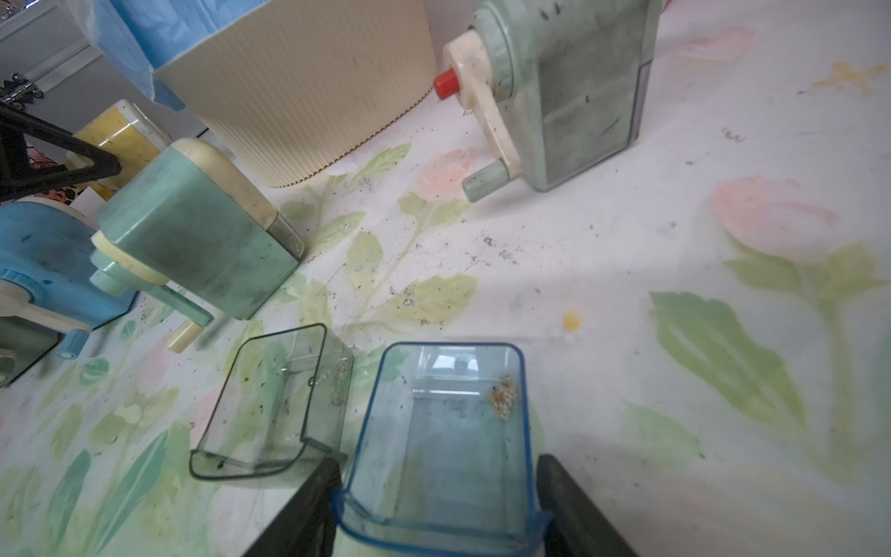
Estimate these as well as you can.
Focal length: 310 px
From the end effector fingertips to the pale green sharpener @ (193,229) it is 15.9 cm.
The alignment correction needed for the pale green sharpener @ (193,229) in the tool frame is 12.4 cm left and 4.4 cm up.
